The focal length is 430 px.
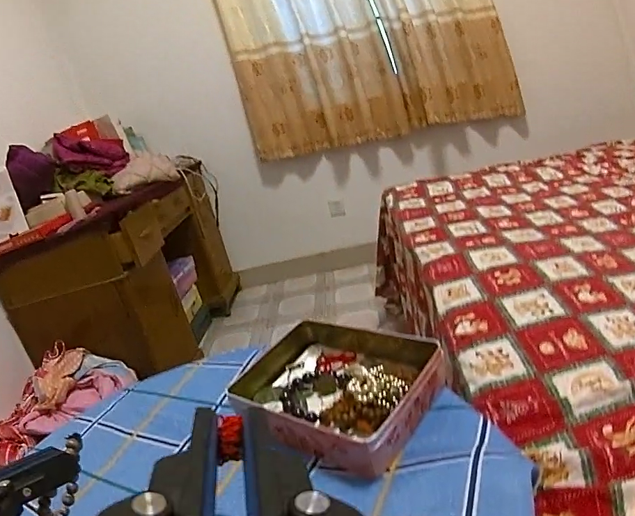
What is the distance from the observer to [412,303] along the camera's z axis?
41.44 inches

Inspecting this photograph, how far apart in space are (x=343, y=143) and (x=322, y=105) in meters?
0.224

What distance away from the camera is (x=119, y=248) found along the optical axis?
1237 mm

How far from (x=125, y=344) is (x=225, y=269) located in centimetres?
103.2

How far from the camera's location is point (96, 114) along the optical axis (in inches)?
84.68

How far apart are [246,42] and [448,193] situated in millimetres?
1424

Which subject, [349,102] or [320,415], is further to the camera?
[349,102]

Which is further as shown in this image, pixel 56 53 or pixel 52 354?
pixel 56 53

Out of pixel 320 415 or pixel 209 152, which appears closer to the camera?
pixel 320 415

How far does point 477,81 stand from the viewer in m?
2.032

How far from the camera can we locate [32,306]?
127.7 centimetres

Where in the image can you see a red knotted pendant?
(230,435)

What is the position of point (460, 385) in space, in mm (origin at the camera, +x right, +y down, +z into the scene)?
(183, 149, 493)

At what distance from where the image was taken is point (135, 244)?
4.200 feet

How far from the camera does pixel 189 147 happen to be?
224.5 cm

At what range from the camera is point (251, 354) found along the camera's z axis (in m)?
0.584

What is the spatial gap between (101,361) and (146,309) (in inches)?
9.59

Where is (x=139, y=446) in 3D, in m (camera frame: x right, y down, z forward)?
(-0.205, 0.222, 0.437)
